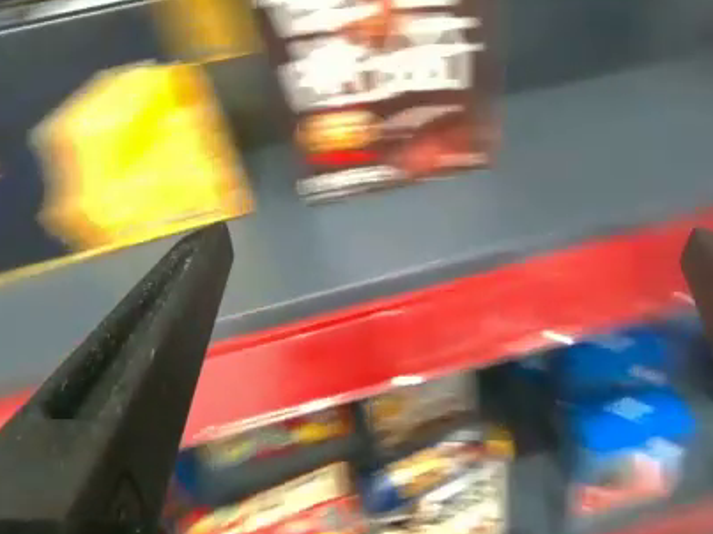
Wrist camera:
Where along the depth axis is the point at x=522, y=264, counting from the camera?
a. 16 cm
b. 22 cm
b
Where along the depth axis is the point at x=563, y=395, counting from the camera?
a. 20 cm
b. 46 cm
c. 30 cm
b
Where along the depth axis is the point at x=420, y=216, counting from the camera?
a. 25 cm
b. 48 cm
a
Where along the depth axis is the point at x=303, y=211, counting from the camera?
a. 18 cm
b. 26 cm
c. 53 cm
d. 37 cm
b
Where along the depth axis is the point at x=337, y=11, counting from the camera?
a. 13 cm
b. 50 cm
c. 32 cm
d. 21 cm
d
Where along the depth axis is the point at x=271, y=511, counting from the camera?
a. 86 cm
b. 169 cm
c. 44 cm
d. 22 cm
c
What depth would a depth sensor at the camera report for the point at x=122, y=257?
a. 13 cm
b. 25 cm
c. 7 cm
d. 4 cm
b
